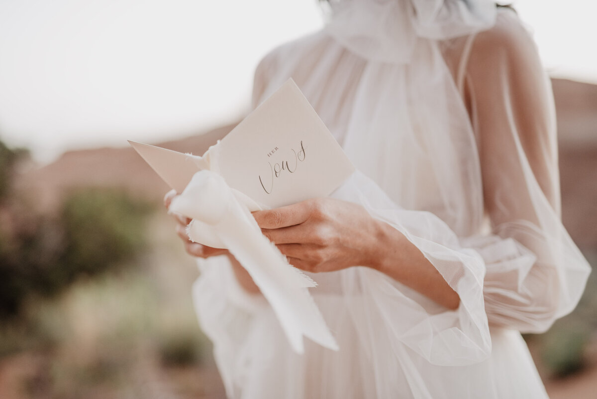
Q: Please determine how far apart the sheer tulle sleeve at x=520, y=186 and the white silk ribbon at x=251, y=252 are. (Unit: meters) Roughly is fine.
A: 0.40
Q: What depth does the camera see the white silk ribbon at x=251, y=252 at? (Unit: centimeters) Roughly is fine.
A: 39
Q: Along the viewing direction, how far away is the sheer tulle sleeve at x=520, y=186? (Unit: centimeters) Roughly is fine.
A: 58
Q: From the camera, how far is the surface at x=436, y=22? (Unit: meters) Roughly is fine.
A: 0.60
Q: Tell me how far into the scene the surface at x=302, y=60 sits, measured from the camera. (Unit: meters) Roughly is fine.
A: 0.73
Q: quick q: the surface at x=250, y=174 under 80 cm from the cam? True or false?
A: True
